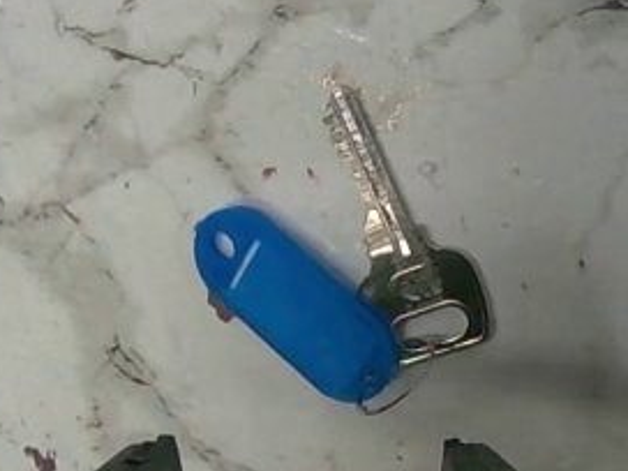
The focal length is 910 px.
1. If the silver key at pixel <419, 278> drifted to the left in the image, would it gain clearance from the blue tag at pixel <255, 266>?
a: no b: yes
a
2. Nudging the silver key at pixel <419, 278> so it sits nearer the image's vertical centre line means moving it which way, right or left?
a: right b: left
b
